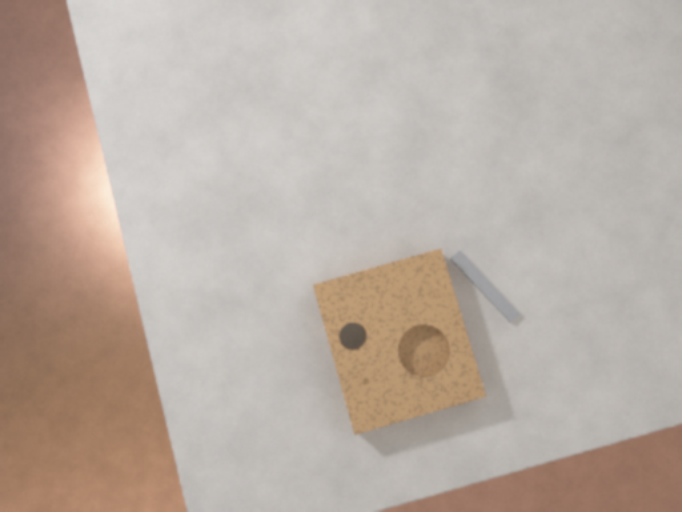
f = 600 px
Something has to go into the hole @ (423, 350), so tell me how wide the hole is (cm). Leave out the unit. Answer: 5.2
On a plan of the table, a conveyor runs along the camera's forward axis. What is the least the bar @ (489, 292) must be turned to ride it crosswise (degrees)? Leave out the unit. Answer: 48
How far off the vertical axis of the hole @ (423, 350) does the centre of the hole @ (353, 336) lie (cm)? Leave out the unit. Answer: 7.2
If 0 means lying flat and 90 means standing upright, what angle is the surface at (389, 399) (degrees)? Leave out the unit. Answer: 0
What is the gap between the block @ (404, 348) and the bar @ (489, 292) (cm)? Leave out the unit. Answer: 1.1
